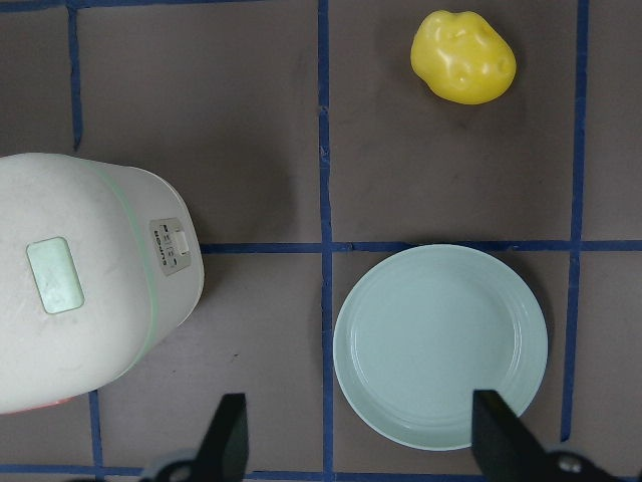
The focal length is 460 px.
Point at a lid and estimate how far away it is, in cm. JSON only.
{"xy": [74, 293], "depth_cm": 28.4}
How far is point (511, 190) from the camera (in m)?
0.446
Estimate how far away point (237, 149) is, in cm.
45.6
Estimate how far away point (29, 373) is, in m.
0.291
